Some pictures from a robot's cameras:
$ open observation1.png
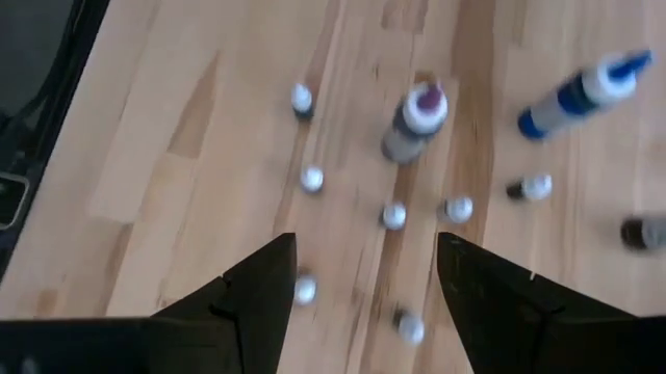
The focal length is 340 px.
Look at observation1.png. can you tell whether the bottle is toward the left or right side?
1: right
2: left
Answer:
1
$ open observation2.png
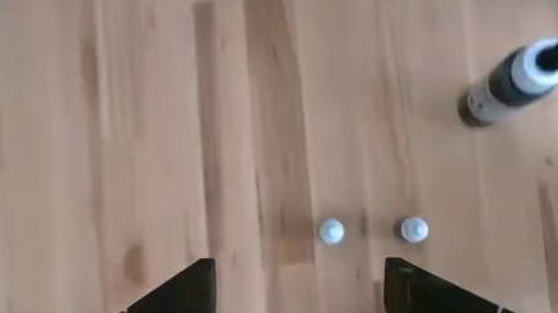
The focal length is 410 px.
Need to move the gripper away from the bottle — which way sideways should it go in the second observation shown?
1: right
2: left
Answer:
2
